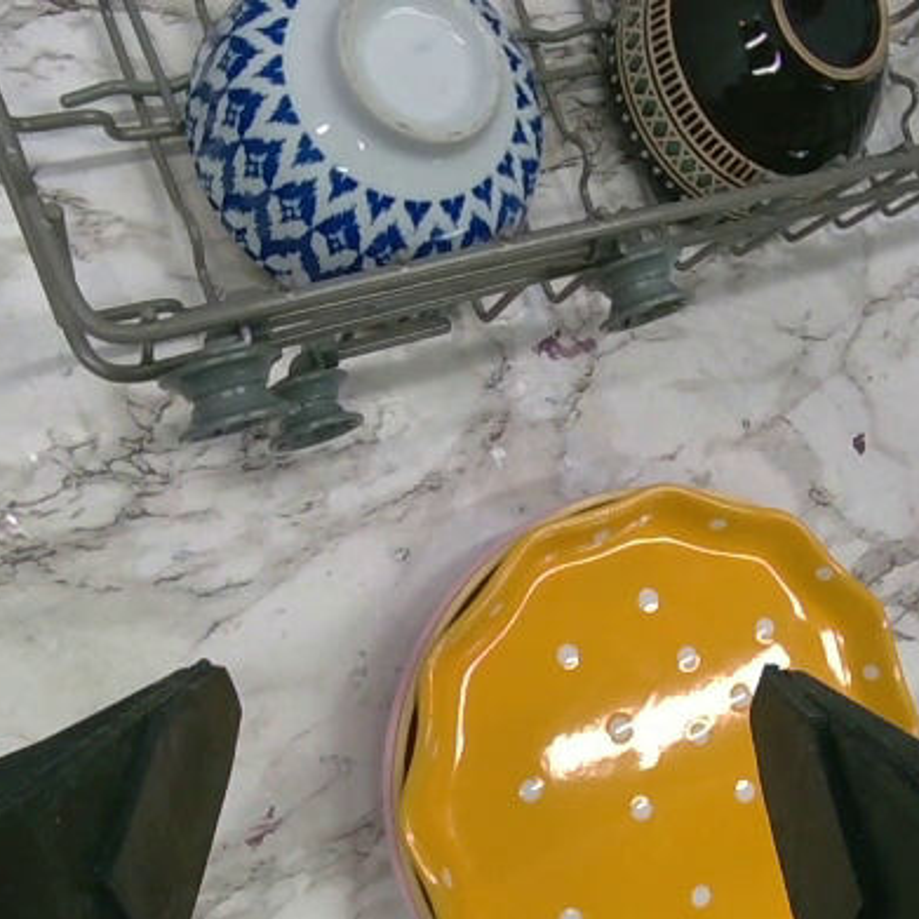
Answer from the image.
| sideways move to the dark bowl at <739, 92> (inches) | 3.1 to the right |
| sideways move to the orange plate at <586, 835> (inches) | 1.0 to the right |
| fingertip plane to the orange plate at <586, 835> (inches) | 2.1 |
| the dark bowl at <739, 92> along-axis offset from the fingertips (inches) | 10.0 |
